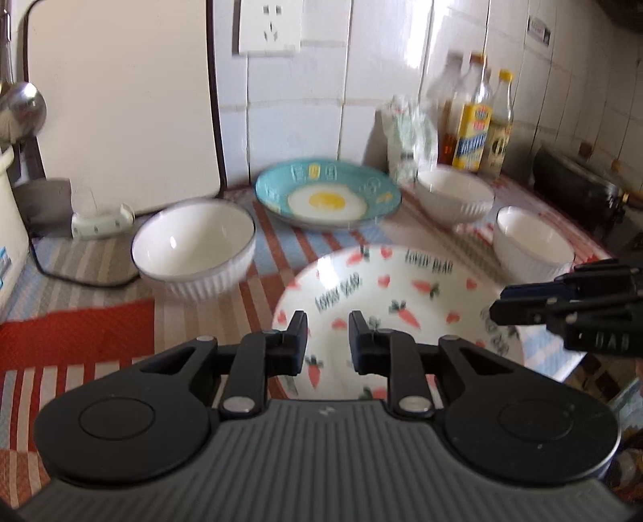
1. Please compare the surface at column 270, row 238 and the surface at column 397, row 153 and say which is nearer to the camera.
the surface at column 270, row 238
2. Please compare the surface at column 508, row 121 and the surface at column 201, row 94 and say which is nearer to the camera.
the surface at column 201, row 94
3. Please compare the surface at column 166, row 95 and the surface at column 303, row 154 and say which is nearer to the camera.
the surface at column 166, row 95
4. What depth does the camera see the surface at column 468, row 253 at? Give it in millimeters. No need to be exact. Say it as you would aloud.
three hundred sixty-one millimetres
